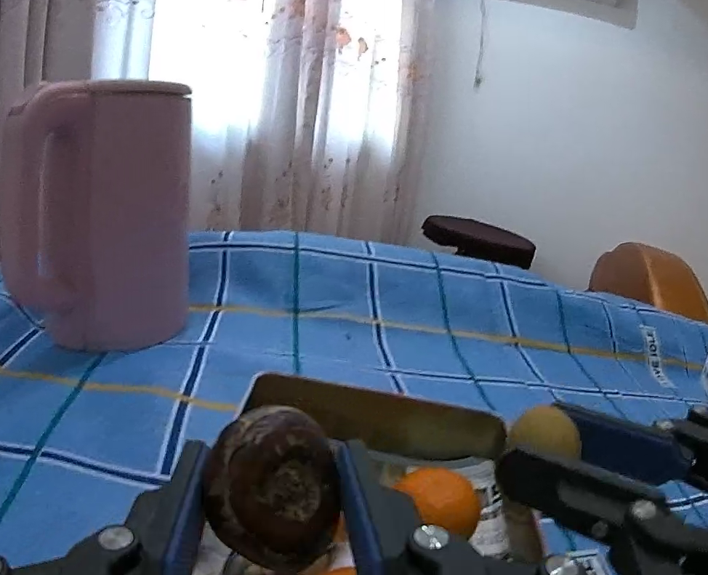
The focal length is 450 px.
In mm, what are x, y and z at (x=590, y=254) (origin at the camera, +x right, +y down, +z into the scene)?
(1408, -231, 2363)

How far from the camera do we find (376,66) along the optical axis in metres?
2.00

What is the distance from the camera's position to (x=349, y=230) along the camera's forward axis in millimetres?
2152

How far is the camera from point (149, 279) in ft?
1.06

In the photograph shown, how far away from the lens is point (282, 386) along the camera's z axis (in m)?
0.25

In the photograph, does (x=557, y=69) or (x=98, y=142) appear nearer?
(x=98, y=142)

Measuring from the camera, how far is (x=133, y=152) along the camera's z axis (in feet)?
0.93

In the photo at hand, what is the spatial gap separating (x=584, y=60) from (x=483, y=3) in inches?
27.05

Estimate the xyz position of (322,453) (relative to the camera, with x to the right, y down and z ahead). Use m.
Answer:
(-0.007, 0.041, 0.105)

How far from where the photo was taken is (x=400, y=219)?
8.341 ft

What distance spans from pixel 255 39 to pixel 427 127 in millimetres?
1433

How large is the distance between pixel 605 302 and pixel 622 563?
0.51 m

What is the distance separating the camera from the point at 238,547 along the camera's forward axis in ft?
0.29

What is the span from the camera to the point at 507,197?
2518mm

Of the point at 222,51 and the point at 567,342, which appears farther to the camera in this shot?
the point at 222,51

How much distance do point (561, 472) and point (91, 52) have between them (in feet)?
3.36

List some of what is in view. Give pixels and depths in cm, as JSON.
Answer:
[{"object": "tall pink jug", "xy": [102, 216], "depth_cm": 28.1}, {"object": "metal tin", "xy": [374, 419], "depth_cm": 25.1}, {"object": "dark brown round fruit", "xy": [272, 488], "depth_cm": 9.2}, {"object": "stool", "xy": [480, 241], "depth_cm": 210.5}]

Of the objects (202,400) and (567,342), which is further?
(567,342)
